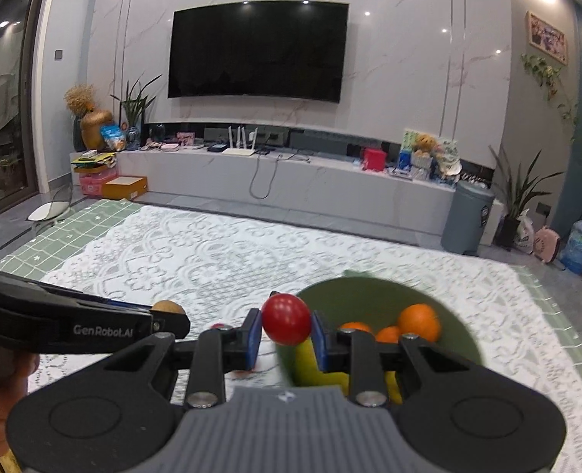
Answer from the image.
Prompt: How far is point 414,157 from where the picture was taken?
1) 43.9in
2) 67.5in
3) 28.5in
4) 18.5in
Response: 2

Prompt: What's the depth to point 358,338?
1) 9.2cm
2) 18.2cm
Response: 1

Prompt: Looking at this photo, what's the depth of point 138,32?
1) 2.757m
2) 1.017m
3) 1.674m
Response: 3

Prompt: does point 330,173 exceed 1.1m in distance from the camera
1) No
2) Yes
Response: 2

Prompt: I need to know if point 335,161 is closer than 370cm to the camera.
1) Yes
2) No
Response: 1

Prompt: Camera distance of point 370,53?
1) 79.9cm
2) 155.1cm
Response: 2

